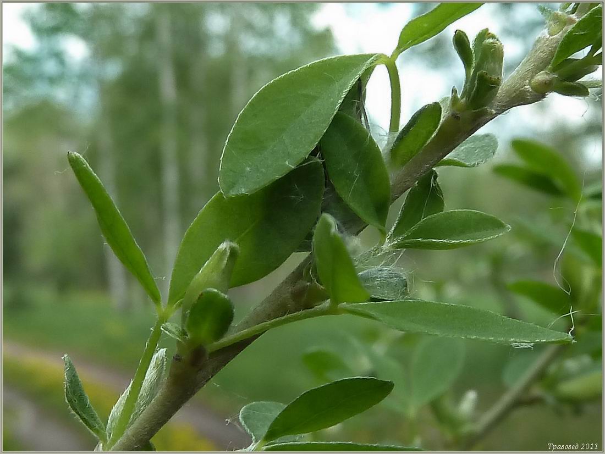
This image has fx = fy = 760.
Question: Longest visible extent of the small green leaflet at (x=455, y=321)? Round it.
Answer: Somewhere around 2 centimetres.

